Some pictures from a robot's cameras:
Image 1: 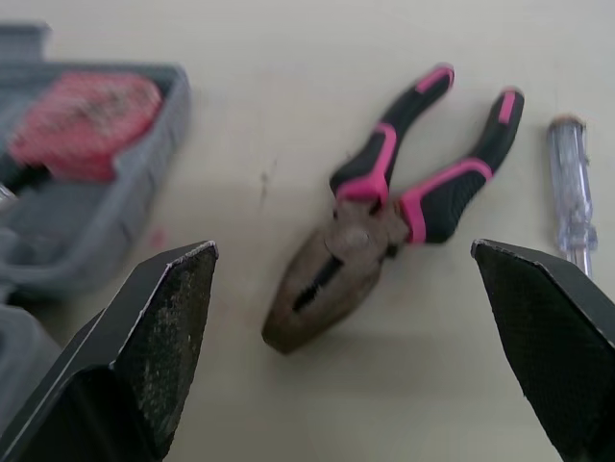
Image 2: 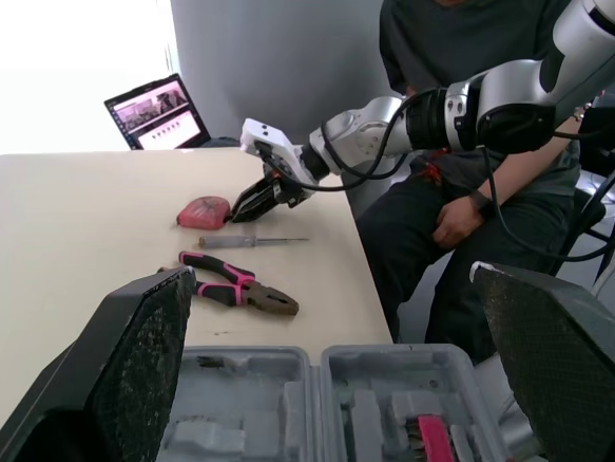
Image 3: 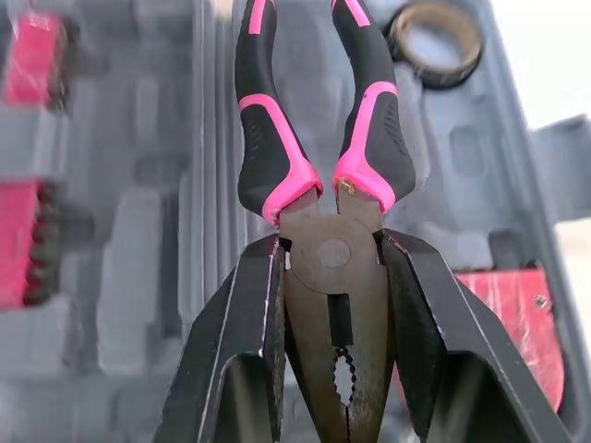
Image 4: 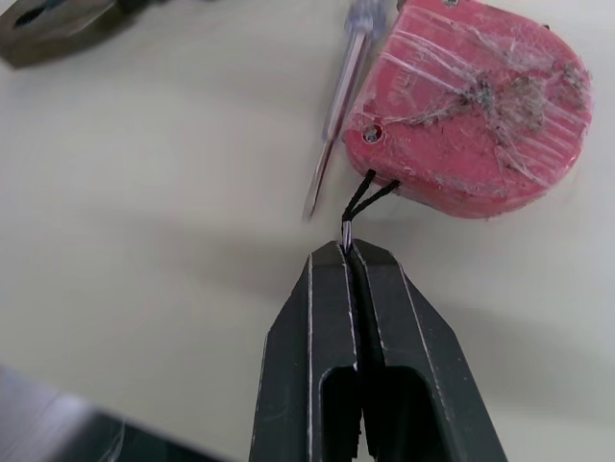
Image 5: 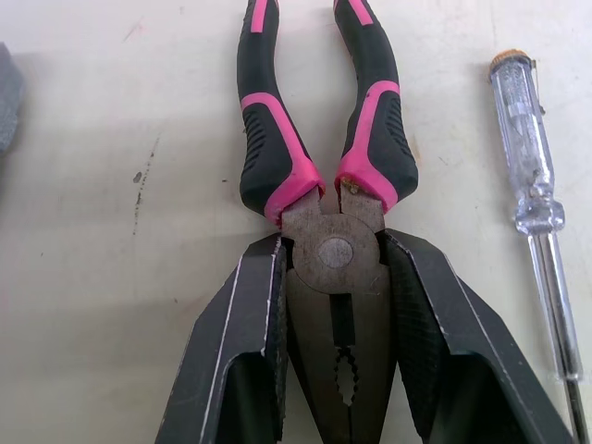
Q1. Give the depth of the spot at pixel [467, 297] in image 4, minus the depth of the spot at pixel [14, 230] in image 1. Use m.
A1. -0.043 m

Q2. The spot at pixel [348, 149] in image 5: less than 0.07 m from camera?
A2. no

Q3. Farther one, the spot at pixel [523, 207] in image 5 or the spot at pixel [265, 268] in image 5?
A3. the spot at pixel [523, 207] in image 5

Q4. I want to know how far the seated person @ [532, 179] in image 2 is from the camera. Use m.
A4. 0.884 m

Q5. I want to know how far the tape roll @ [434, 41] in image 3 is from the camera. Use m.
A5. 0.157 m

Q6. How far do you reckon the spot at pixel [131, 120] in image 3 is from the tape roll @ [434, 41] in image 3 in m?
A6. 0.135 m

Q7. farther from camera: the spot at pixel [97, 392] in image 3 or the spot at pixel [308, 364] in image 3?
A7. the spot at pixel [97, 392] in image 3

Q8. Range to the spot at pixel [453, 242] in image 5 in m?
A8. 0.103 m

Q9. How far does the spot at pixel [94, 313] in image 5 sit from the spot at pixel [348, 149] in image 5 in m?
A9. 0.082 m

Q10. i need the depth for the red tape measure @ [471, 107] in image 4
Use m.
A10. 0.090 m

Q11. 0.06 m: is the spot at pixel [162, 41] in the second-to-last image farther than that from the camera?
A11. yes

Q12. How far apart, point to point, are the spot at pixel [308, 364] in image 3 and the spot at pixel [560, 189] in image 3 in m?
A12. 0.119 m

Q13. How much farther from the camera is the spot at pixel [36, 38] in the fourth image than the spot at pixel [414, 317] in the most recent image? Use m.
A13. 0.050 m

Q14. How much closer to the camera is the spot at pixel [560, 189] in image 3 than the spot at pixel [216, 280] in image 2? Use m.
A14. 0.291 m

